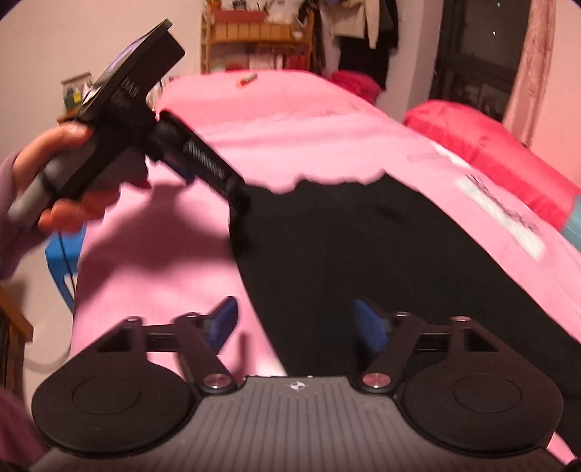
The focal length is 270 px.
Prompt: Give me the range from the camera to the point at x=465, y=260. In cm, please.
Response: 27.4cm

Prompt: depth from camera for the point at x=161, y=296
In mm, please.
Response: 206mm

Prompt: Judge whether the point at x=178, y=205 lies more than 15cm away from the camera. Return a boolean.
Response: true

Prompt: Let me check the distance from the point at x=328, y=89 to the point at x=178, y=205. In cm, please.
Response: 52.1cm

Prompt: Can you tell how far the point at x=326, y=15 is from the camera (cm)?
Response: 147.1cm

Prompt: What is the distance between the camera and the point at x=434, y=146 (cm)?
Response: 52.5cm

